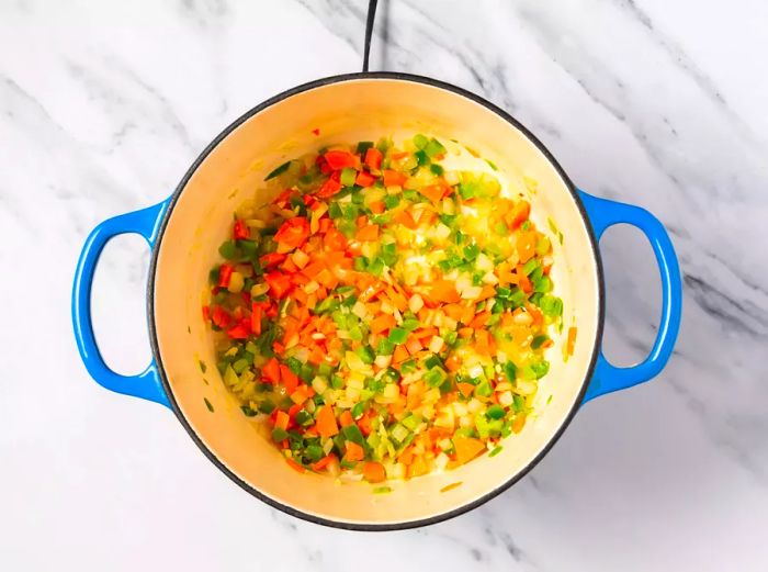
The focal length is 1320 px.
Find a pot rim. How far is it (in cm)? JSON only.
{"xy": [154, 328], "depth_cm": 70.3}
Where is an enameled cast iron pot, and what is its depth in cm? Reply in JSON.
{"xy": [209, 226], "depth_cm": 77.4}
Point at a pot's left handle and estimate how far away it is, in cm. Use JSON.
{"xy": [83, 304], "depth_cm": 70.8}
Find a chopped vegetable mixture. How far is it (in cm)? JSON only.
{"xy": [384, 312], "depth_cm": 78.0}
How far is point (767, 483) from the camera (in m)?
0.815
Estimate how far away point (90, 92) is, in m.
0.815
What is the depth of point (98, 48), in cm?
81.5
